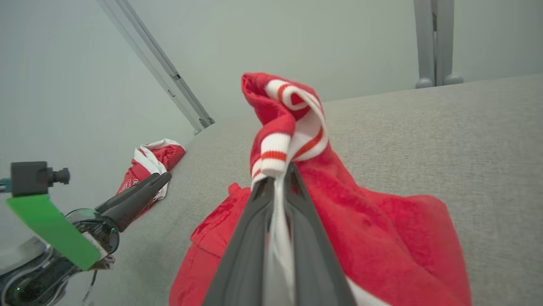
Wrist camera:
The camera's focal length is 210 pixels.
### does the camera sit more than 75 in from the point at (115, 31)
no

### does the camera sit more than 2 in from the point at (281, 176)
yes

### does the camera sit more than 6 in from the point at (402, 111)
yes

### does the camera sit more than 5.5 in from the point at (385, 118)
yes

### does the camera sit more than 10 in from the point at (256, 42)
yes

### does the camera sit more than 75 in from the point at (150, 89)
no

